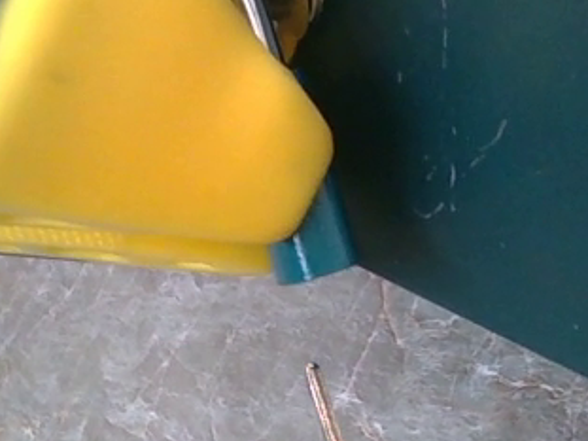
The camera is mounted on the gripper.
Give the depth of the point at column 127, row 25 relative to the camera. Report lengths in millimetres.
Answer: 71 millimetres
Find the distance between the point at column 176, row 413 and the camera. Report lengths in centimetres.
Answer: 22.0 centimetres
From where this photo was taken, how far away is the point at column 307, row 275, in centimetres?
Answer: 9.1 centimetres
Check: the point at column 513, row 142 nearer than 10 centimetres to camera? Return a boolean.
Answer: true
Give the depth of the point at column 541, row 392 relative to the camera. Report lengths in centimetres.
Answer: 15.2 centimetres
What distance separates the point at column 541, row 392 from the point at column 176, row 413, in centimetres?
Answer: 11.3 centimetres
